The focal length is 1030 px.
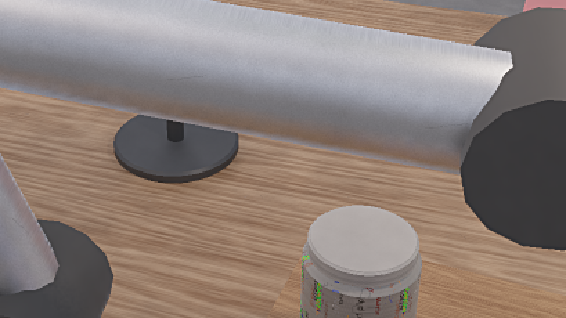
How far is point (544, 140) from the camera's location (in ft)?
1.710

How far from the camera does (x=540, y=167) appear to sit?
0.530 metres

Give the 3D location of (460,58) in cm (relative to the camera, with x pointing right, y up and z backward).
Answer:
(9.1, 5.2, -54.8)

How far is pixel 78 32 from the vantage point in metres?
0.545

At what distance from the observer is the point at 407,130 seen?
21.46 inches

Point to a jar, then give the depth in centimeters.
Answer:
(359, 304), 75.7 centimeters

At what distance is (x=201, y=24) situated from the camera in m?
0.548

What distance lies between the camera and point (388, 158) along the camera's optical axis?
56.7cm

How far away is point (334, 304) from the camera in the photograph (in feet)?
2.508

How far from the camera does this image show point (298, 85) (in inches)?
21.33
